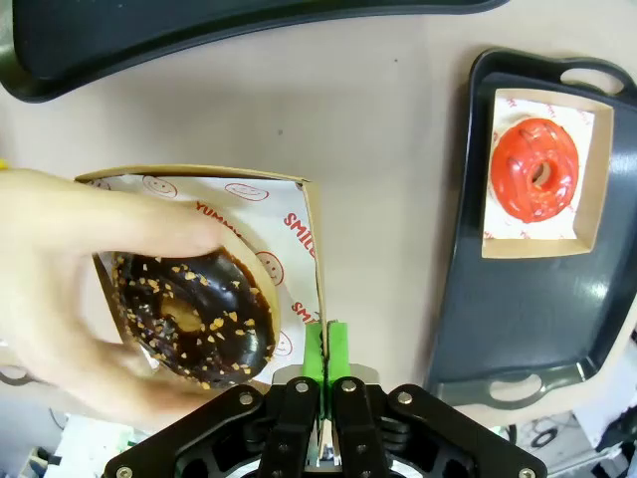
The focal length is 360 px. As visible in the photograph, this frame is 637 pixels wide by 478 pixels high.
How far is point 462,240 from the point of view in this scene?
0.32m

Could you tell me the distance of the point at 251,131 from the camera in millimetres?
284

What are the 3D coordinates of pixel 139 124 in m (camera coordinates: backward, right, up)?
(-0.278, -0.158, 0.107)

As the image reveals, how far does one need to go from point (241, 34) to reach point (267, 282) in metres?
0.21

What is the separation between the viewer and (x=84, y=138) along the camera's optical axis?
0.28 meters

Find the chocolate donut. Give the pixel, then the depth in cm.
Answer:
[194, 322], 14.7 cm

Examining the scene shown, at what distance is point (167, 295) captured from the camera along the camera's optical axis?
144 millimetres

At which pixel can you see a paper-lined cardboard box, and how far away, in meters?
[311, 260], 0.140 meters

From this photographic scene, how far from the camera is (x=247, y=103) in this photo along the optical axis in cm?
27.4

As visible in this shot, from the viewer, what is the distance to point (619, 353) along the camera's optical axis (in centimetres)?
41.6

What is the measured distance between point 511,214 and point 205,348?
0.26 m

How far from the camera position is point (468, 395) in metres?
0.40

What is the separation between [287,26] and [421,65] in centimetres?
11.2

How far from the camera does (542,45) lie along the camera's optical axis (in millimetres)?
245

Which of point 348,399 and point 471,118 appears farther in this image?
point 471,118

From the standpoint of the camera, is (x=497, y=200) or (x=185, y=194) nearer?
(x=185, y=194)

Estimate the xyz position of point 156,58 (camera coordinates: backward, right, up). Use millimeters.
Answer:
(-252, -137, 158)

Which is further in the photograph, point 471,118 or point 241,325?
point 471,118

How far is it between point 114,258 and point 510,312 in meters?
0.38
